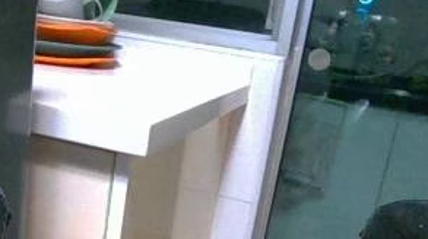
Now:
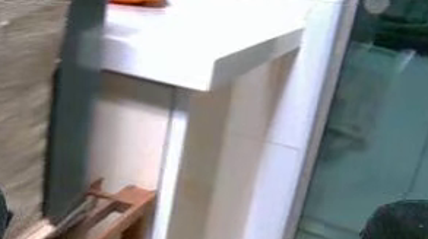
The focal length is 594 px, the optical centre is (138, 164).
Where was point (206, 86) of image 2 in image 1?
[143, 151]
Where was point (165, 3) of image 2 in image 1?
[115, 64]
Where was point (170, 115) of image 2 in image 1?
[110, 178]
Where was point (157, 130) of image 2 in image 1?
[95, 193]
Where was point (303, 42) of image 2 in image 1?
[249, 100]
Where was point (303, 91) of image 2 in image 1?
[255, 144]
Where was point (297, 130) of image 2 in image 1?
[251, 183]
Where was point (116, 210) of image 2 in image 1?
out of view
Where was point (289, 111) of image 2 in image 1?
[243, 165]
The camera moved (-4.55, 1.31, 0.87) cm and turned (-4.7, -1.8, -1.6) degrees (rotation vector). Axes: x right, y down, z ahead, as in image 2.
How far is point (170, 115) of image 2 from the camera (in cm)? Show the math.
Match in image 1: (110, 178)
Lens distortion: small
Corrected for the turn = (110, 178) rotated by (4.7, 1.8, 1.6) degrees = (129, 129)
Shift in x = 129 - 170 = -41 px
Pixels from centre = 129 - 138 = -9 px
Depth = (focal length * move right - pixels from centre * move ahead) / shift = (594 * (-4.55) - (-9) * 0.87) / (-41) = (-2702.7 - (-7.83)) / (-41) = -2694.87 / (-41) = 65.7 cm
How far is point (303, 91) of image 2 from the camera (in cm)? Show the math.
Match in image 1: (255, 144)
Lens distortion: small
Corrected for the turn = (255, 144) rotated by (4.7, 1.8, 1.6) degrees = (276, 98)
Shift in x = 276 - 303 = -27 px
Pixels from centre = 276 - 138 = 138 px
Depth = (focal length * move right - pixels from centre * move ahead) / shift = (594 * (-4.55) - 138 * 0.87) / (-27) = (-2702.7 - 120.06) / (-27) = -2822.76 / (-27) = 104.5 cm
